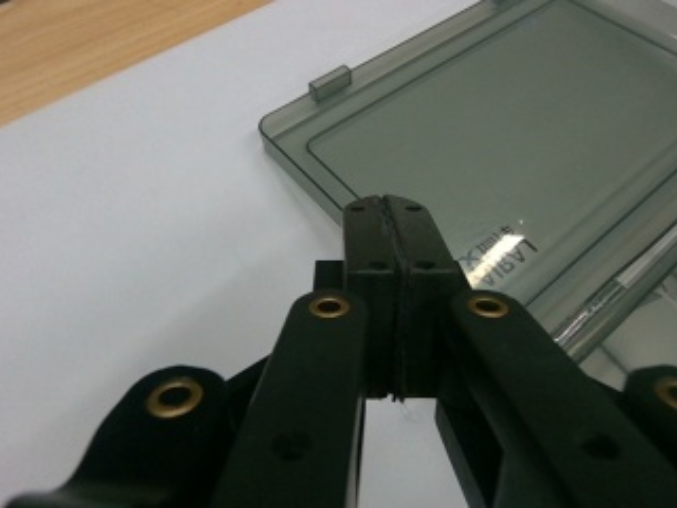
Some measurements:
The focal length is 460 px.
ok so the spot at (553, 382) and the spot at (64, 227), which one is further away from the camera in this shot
That would be the spot at (64, 227).
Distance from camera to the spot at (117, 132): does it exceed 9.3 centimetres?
yes
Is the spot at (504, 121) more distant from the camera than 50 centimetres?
no
